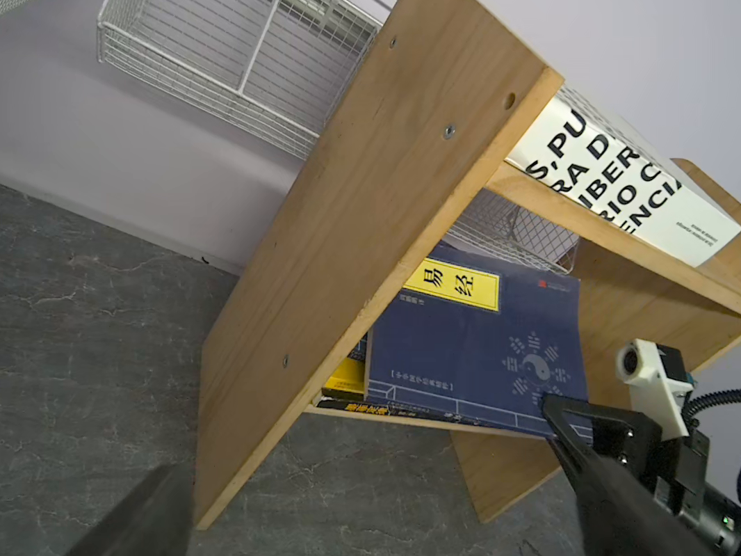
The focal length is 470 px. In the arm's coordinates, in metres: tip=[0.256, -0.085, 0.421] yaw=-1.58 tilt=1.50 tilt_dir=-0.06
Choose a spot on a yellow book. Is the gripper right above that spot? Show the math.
Yellow book: at (344, 376)
Spot straight below the gripper: below the image
Error right in the image ≈ 0.084 m
Error up in the image ≈ 0.197 m
Image right, in the arm's axes = (cos(yaw), sin(yaw)) = (cos(-1.58), sin(-1.58)) = (-0.009, -1.000)
Image up, in the arm's axes = (-sin(yaw), cos(yaw)) = (1.000, -0.009)
Move = error right × image right + error up × image up = 0.084 × (-0.009, -1.000) + 0.197 × (1.000, -0.009) = (0.196, -0.086) m
New position = tip + move = (0.256, -0.085) + (0.196, -0.086) = (0.452, -0.171) m
Distance to move = √(0.196² + (-0.086)²) = 0.214 m
Lined up (within 0.02 m)? 0.214 ≥ 0.02, so no
